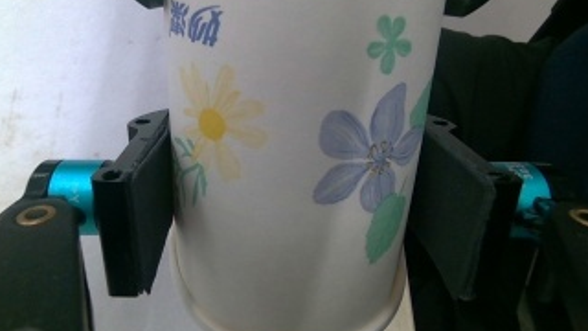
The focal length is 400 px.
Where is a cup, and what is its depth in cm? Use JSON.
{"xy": [294, 142], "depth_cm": 6.9}
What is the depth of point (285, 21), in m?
0.061
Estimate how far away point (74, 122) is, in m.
0.188
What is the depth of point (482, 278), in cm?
7.1
